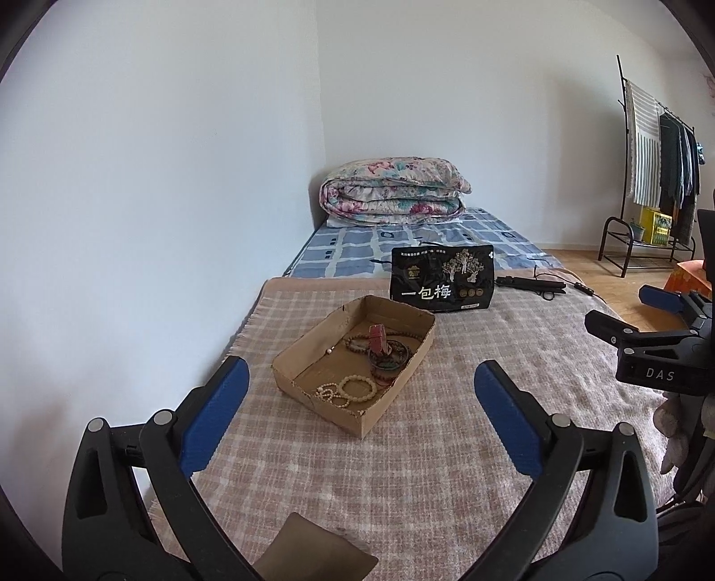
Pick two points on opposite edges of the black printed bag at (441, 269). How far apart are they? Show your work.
Real span ≈ 14.6 cm
Edge pixels: (441, 245), (442, 311)
Span in the image = √((442 − 441)² + (311 − 245)²) = 66 px
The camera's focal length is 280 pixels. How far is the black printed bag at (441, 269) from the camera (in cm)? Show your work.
Depth = focal length × real span ÷ span in the image = 280 × 14.6 ÷ 66 = 61.9 cm
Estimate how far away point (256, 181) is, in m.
0.688
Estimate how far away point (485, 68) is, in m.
1.287
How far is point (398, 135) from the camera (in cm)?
157.0
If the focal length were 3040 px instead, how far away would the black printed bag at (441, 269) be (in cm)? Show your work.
Depth = focal length × real span ÷ span in the image = 3040 × 14.6 ÷ 66 = 672.5 cm
